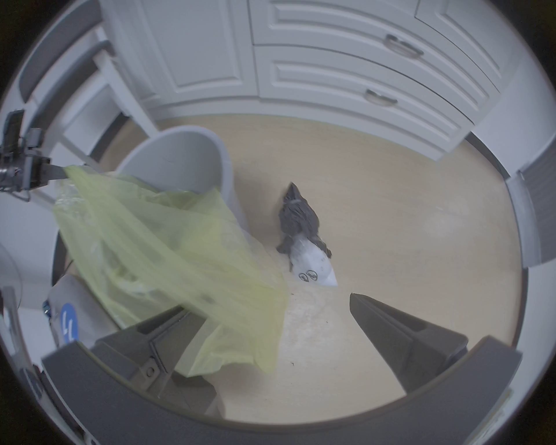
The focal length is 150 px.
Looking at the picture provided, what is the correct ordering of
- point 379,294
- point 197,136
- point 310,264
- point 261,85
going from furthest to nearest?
point 261,85, point 379,294, point 310,264, point 197,136

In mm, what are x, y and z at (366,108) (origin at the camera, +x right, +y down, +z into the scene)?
(297, -382, 382)

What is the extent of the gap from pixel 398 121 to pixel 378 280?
53.4 cm

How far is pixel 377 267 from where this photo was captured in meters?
0.337

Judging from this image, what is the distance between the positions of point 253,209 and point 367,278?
34.4 cm

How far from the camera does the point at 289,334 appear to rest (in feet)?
0.978

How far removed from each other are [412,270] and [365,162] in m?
0.365

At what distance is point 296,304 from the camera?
1.047 feet

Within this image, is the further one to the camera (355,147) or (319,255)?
(355,147)

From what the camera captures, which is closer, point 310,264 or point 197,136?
point 197,136

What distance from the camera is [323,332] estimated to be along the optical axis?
296mm

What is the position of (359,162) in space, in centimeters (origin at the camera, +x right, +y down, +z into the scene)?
(26.7, -19.6, 43.7)

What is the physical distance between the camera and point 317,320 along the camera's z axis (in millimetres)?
306

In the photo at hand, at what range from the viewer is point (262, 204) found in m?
0.397

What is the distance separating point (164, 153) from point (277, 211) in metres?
0.281

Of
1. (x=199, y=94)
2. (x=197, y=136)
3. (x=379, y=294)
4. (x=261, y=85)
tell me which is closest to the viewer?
(x=197, y=136)

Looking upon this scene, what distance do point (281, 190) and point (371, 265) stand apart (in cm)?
31.1

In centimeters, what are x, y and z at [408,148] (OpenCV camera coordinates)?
(55.2, -31.5, 46.9)

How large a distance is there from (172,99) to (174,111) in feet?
0.256

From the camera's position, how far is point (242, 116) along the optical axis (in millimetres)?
519

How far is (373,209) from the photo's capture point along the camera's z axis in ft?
1.265

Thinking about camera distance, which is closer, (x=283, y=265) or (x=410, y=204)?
(x=283, y=265)

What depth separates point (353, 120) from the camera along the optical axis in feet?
1.474
